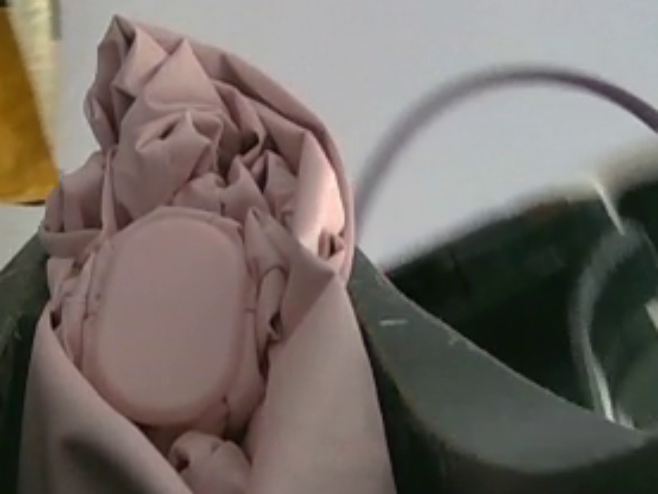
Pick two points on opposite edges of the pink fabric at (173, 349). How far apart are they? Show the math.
Actual span ≈ 3.3 cm
Opposite edges: (34, 349), (364, 349)
Span in the image = 364 − 34 = 330 px
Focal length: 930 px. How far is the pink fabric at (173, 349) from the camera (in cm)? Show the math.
Distance = focal length × actual span ÷ span in the image = 930 × 3.3 ÷ 330 = 9.3 cm
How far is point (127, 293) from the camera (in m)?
0.099
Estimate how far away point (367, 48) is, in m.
0.827
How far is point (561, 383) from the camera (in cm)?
20.3
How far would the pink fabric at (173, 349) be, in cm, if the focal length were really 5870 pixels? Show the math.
Distance = focal length × actual span ÷ span in the image = 5870 × 3.3 ÷ 330 = 58.7 cm
